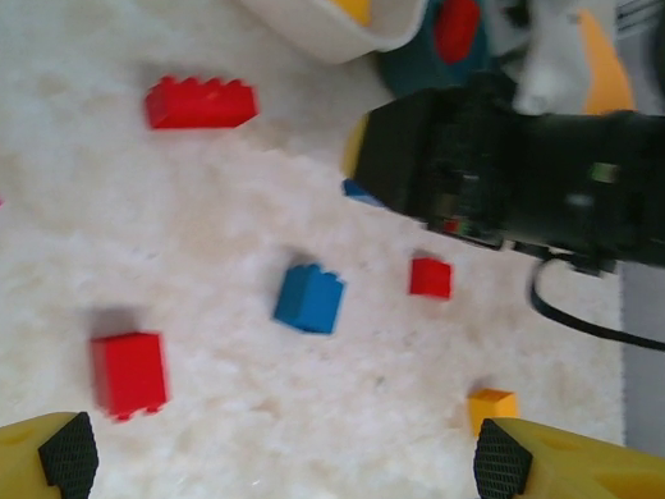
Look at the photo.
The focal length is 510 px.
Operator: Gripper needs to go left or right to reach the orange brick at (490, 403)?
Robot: right
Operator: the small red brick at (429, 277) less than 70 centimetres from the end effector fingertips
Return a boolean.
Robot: true
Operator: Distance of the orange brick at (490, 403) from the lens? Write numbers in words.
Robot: forty-five centimetres
